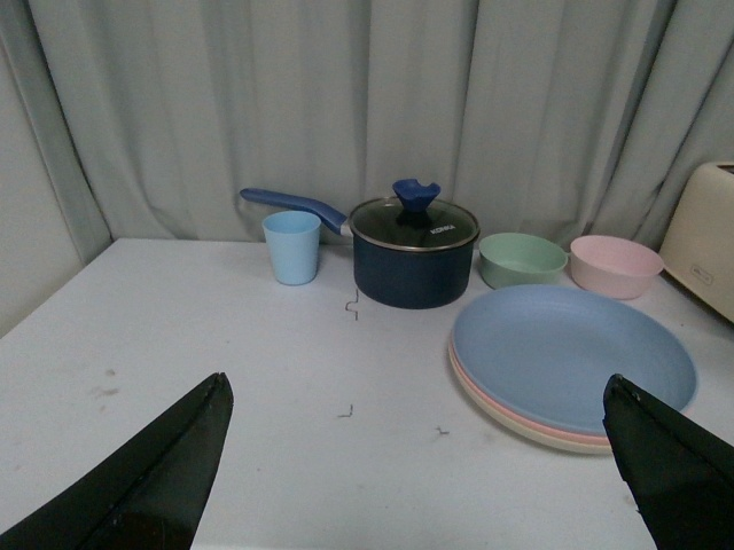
To bring the tool in line with the blue plate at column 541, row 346, nudge it right.
The blue plate appears at a camera distance of 505 mm.
